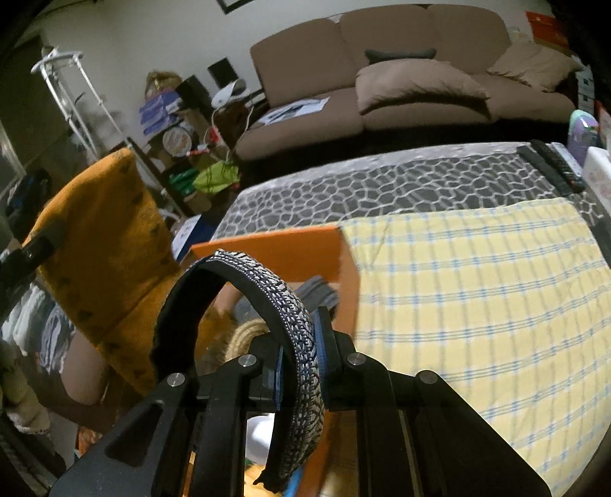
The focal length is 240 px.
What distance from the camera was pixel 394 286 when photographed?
26.8cm

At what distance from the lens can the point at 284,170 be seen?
1.06 metres

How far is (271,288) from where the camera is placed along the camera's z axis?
111 millimetres

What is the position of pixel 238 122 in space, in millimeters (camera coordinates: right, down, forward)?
(-314, -673, 1045)

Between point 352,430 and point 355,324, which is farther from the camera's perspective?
point 355,324

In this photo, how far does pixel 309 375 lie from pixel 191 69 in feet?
6.79

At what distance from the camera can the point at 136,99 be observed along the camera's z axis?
118.5 centimetres

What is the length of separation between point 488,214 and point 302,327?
0.34 metres

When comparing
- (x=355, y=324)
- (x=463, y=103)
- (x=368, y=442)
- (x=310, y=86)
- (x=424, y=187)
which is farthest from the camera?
(x=310, y=86)

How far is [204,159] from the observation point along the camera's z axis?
1198mm

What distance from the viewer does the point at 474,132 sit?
647 millimetres

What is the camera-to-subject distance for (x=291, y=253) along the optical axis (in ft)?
0.92

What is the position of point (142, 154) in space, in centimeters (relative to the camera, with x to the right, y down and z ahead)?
(-84.1, -53.2, 96.4)

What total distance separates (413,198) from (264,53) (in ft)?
4.80

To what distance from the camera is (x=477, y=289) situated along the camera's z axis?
8.49 inches

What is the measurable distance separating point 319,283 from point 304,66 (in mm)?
1414

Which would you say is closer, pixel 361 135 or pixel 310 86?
pixel 361 135

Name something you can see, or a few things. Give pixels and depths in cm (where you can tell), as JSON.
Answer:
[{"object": "black-and-white patterned headband", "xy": [293, 317], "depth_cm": 10.0}, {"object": "yellow checked cloth", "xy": [477, 298], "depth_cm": 20.9}, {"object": "rope coil", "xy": [246, 334]}, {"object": "open orange box", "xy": [275, 248], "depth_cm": 28.1}, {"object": "grey pebble-pattern cover", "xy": [382, 191], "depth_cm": 39.0}]
